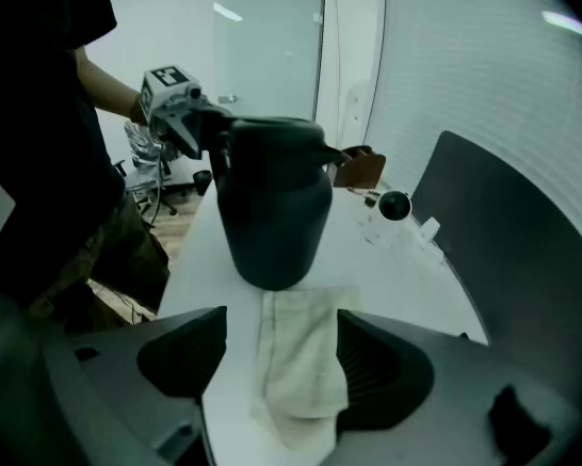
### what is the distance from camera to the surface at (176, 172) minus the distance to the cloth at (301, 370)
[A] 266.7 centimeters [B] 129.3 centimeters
[B]

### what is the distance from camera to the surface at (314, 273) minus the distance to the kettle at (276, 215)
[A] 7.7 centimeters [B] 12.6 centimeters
[B]

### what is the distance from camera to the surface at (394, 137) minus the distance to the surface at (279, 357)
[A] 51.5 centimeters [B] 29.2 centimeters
[B]

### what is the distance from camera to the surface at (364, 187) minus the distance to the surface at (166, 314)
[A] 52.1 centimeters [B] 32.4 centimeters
[B]

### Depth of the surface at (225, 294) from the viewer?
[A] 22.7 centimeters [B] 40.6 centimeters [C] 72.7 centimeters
[A]

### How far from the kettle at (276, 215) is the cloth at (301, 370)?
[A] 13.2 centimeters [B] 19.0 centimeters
[B]

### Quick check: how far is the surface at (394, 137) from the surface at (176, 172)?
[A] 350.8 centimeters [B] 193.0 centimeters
[B]

